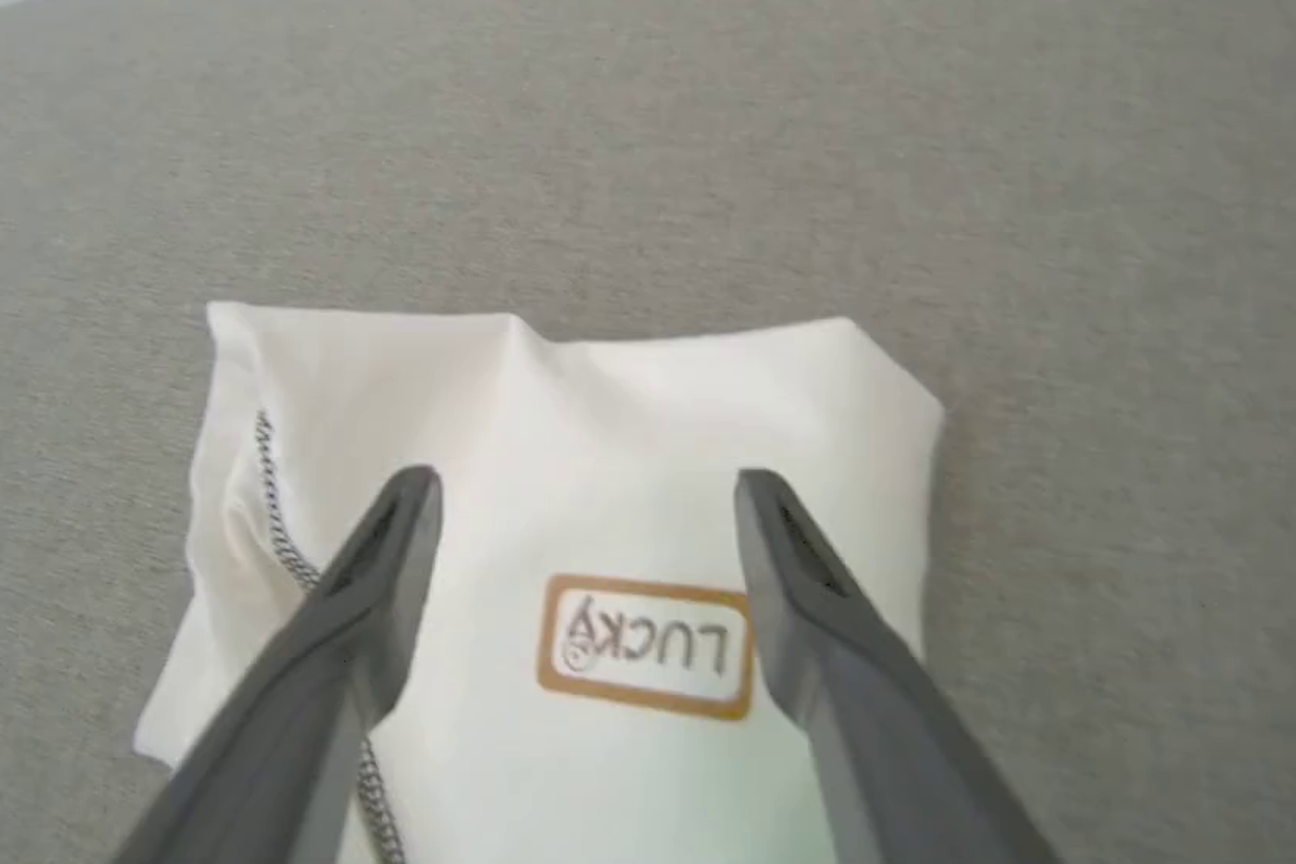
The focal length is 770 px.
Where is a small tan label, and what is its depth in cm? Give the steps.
Location: (647, 642)
Opposite edges: (640, 707), (658, 585)
Apparent size = sqrt((658 - 640)^2 + (707 - 585)^2) = 123 px
Real size: about 2.2 cm
Depth = focal length * real size / apparent size = 770 * 2.2 / 123 = 13.8 cm
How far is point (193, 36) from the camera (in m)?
0.358
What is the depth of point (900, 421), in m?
0.149
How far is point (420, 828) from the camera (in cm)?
14.6
